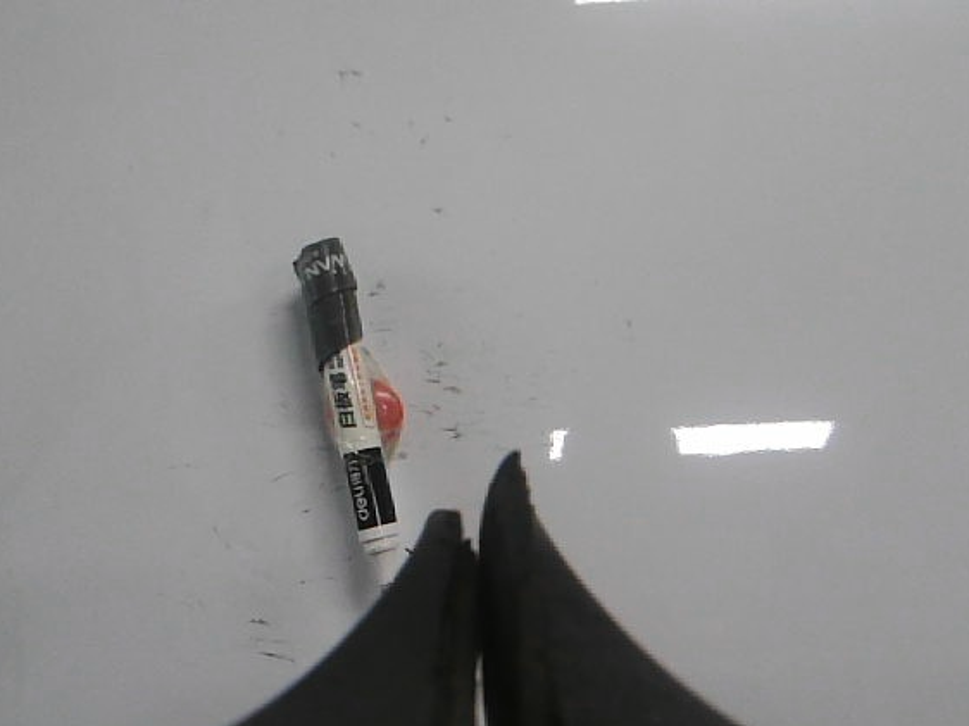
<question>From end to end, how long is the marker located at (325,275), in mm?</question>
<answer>117 mm</answer>
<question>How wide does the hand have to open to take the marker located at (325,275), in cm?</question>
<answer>1.8 cm</answer>
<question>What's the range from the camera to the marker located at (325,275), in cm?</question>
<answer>31.4 cm</answer>
